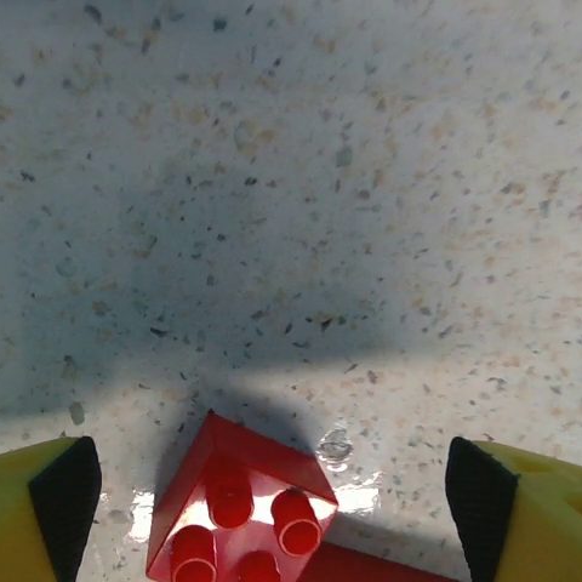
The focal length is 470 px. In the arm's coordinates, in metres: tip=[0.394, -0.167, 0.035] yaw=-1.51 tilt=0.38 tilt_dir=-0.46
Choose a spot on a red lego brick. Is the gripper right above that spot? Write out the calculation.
Red lego brick: at (238, 515)
Spot straight below the gripper: (260, 429)
Gap right in the picture ~ -0.007 m
Gap up in the picture ~ -0.013 m
Picture right, in the arm's axes = (cos(yaw), sin(yaw)) = (cos(-1.51), sin(-1.51)) = (0.061, -0.998)
Picture up, in the arm's axes = (-sin(yaw), cos(yaw)) = (0.998, 0.061)
Move = gap right * picture right + gap up * picture up = -0.007 * (0.061, -0.998) + (-0.013) * (0.998, 0.061) = (-0.013, 0.006) m
New position = tip + move = (0.394, -0.167) + (-0.013, 0.006) = (0.381, -0.161) m
Distance to move = sqrt((-0.013)**2 + 0.006**2) = 0.014 m
Lined up (within 0.02 m)? 0.014 < 0.02, so yes
